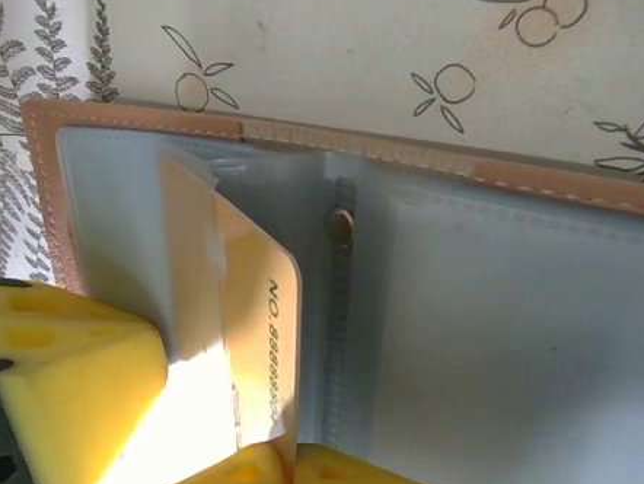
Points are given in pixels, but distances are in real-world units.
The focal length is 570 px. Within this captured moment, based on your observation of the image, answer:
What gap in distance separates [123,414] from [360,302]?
56 millimetres

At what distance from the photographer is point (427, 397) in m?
0.101

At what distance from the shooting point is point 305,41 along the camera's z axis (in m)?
0.094

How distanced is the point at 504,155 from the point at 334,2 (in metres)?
0.035

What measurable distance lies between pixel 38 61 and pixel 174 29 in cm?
4.7

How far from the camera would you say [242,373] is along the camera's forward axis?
10.8 centimetres

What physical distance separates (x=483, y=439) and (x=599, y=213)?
1.70 inches

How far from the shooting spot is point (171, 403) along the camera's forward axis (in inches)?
5.56

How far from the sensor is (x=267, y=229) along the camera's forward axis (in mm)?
101

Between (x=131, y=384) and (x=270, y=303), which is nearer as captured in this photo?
(x=270, y=303)

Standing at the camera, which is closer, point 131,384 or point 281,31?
point 281,31

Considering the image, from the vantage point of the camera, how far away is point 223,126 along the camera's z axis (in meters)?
0.108

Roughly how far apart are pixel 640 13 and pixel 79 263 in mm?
122

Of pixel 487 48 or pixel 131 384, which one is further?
pixel 131 384

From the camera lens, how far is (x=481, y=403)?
0.314 feet

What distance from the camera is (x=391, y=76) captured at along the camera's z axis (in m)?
0.089

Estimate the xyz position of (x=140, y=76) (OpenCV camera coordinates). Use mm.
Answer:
(-38, -34, 116)

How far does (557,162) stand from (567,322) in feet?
0.076

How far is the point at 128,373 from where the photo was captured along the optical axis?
117 millimetres

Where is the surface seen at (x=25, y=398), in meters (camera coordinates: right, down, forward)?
(-0.052, 0.027, 0.095)

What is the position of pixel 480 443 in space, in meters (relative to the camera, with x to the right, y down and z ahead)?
(0.027, 0.035, 0.098)
